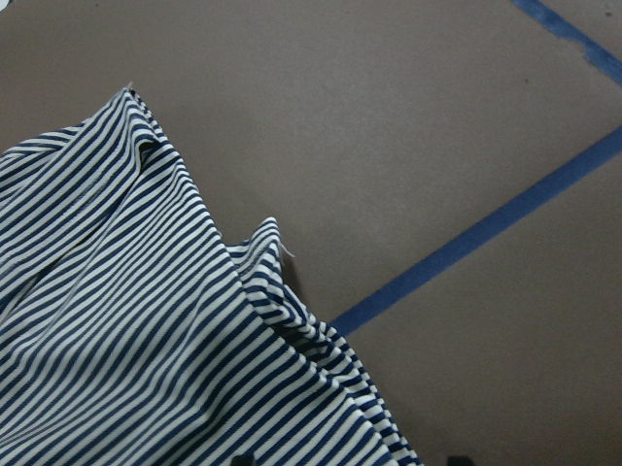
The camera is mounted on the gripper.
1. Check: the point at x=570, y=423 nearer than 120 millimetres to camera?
no
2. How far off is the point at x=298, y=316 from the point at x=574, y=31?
Roughly 205 millimetres in a straight line.
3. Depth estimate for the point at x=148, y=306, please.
Approximately 222 millimetres.
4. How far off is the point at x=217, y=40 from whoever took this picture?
The camera is 306 millimetres from the point at x=217, y=40.
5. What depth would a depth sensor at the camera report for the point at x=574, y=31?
Its depth is about 234 millimetres.
